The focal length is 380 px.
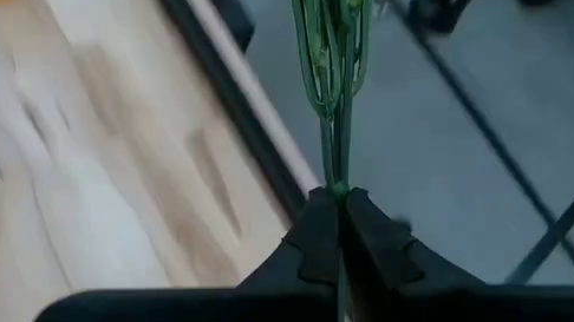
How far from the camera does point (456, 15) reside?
170.6 cm

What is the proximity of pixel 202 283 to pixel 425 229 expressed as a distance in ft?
4.106

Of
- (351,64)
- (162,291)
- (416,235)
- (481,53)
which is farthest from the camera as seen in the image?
(481,53)

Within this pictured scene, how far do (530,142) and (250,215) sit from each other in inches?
72.98

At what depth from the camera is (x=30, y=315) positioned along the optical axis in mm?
280

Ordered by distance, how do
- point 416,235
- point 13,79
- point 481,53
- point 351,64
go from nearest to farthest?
point 351,64 < point 13,79 < point 416,235 < point 481,53

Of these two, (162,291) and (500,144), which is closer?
(162,291)

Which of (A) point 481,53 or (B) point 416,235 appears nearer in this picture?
(B) point 416,235

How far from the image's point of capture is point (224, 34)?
15.04 inches

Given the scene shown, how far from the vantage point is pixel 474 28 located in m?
1.863

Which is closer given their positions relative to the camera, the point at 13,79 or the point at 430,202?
the point at 13,79

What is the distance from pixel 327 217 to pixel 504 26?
7.628ft

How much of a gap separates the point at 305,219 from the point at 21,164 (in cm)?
30.4

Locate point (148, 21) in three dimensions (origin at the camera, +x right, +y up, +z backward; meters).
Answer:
(-0.136, 0.137, -0.374)

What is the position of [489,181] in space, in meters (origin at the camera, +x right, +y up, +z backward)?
(0.869, -0.086, -1.600)

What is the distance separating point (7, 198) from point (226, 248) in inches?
6.65

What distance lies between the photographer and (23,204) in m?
0.297

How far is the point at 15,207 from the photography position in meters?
0.295

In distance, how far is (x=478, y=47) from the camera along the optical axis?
1.835 metres

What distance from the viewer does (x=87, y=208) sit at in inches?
12.24

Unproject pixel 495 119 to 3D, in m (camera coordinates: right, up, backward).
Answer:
(0.971, 0.192, -1.723)

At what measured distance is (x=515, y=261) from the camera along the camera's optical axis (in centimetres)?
152.0

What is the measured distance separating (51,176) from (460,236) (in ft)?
4.807
